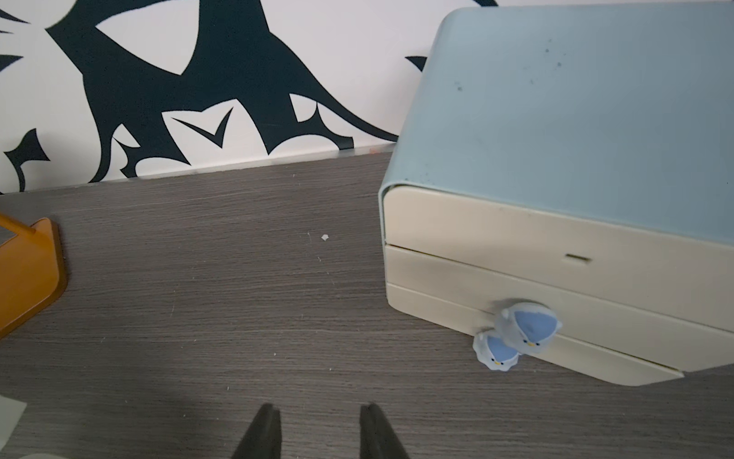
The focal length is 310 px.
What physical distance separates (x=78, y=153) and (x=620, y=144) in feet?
1.94

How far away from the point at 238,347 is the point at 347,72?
0.29m

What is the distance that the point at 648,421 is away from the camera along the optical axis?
229mm

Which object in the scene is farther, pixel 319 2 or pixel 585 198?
pixel 319 2

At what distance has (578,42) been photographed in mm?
180

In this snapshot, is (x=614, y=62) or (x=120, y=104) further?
(x=120, y=104)

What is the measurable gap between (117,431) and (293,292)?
0.19 m

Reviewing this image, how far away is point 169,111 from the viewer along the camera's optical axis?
35.9cm

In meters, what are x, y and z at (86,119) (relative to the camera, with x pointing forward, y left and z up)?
(0.361, 0.365, 0.134)

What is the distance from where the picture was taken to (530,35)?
18.7cm

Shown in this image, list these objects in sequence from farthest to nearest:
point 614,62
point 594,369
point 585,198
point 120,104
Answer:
point 120,104 > point 594,369 > point 614,62 > point 585,198

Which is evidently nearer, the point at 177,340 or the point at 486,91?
the point at 486,91

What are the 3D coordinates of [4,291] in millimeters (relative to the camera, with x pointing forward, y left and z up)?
(318, 442, -70)

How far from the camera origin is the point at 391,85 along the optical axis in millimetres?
348

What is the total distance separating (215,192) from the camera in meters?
0.37

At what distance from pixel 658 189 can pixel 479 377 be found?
6.76 inches

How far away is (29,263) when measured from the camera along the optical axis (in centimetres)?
33.4

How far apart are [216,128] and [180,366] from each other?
0.881 ft

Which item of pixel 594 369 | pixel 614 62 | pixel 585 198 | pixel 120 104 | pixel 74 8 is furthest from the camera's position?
pixel 120 104

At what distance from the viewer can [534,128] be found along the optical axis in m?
0.15

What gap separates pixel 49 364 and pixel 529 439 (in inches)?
17.66

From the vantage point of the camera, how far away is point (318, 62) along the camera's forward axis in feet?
1.06

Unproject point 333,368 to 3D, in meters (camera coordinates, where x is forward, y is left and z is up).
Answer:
(0.258, 0.030, -0.112)
